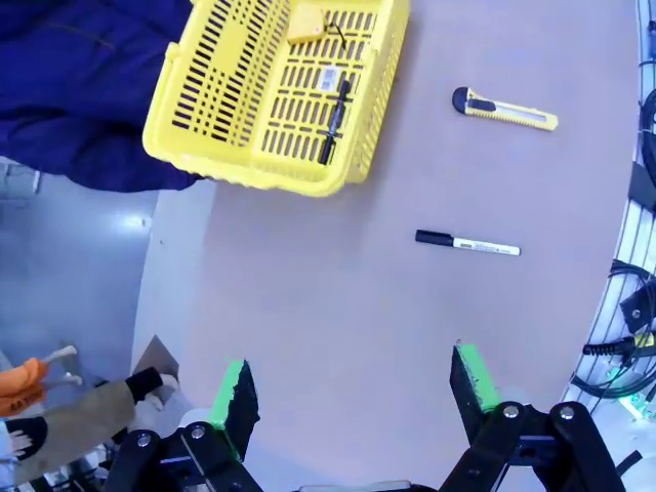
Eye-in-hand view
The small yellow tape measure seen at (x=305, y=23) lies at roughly 0.484 metres from the camera.
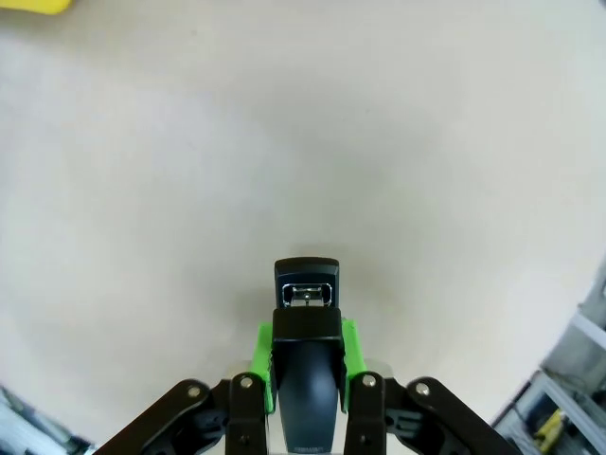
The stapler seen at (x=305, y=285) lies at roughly 0.144 metres from the camera.
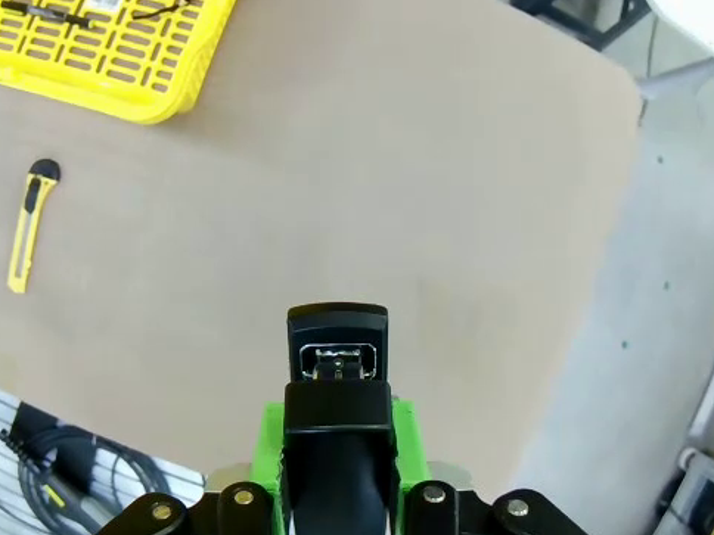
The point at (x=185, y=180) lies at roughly 0.480 metres from the camera.
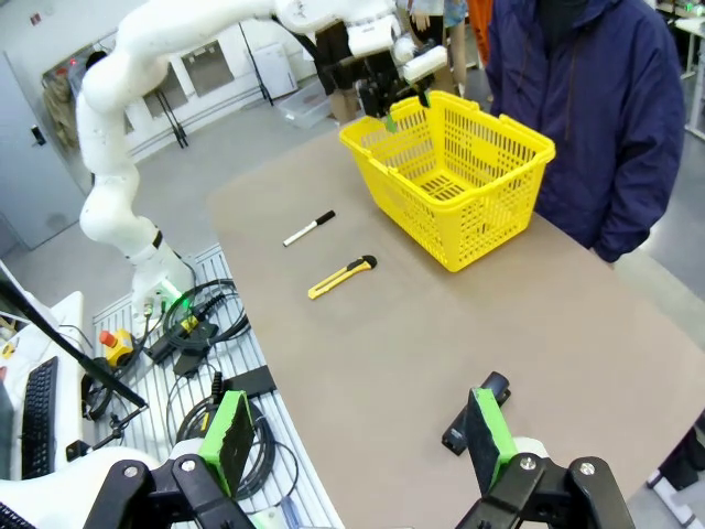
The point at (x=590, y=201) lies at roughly 0.620 metres from the camera.
